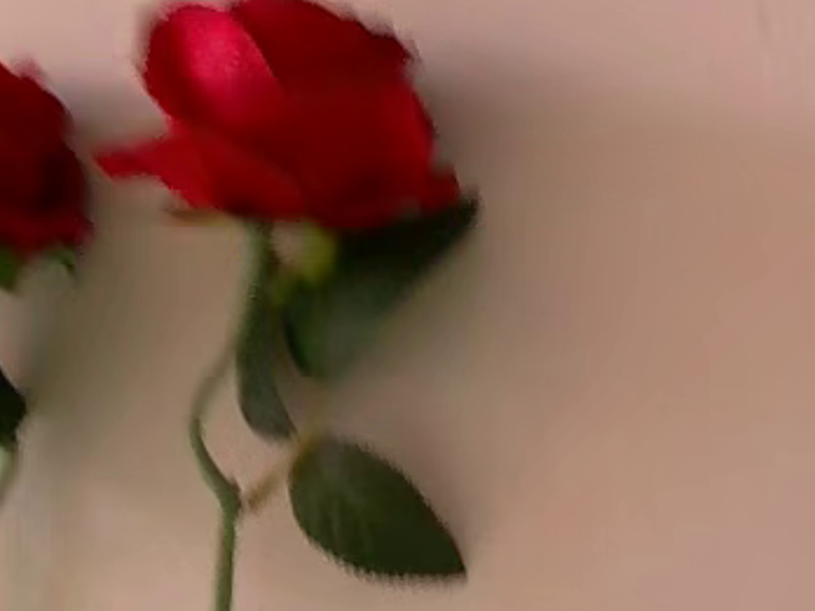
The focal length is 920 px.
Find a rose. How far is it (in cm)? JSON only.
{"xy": [286, 104], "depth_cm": 21.3}
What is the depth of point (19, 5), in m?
0.320
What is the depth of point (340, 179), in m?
0.231
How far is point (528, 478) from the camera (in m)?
0.262
